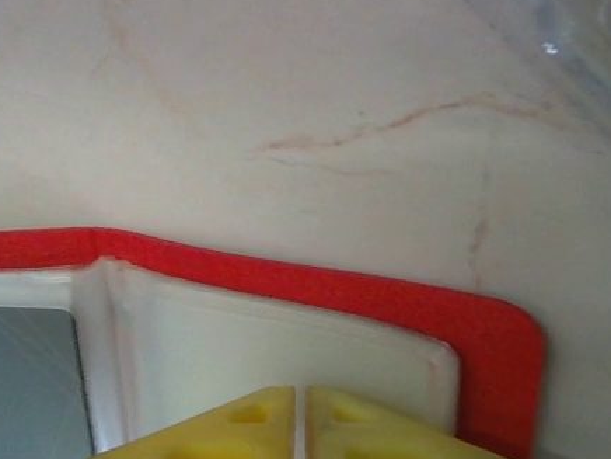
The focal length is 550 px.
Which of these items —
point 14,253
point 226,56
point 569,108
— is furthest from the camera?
point 14,253

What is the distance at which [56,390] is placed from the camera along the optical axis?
112 mm

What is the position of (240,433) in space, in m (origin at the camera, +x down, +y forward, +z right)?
(0.027, 0.074, -0.009)

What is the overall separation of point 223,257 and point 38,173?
0.173 ft

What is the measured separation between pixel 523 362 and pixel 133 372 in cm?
7.5

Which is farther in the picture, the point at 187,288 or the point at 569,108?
the point at 187,288

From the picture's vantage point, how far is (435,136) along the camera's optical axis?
80 mm

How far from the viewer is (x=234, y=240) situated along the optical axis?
0.102 meters

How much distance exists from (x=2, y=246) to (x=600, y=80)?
120mm

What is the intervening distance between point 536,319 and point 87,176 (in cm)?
9.0

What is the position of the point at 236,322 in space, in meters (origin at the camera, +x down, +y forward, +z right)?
(0.017, 0.101, -0.013)

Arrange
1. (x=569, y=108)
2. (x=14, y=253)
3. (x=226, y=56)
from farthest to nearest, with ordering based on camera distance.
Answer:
(x=14, y=253) > (x=226, y=56) > (x=569, y=108)

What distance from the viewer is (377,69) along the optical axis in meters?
0.081

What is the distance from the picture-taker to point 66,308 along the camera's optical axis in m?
0.107

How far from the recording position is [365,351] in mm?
91

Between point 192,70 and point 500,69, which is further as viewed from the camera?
point 192,70

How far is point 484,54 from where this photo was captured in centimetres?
7.3

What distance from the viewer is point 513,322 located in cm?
8.1

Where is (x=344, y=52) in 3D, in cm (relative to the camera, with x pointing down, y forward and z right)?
(-2.7, 8.2, 0.6)

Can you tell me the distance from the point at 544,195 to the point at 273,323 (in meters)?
0.049

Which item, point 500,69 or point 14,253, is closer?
point 500,69

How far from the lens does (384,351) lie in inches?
3.53

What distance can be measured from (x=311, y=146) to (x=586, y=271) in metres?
0.044
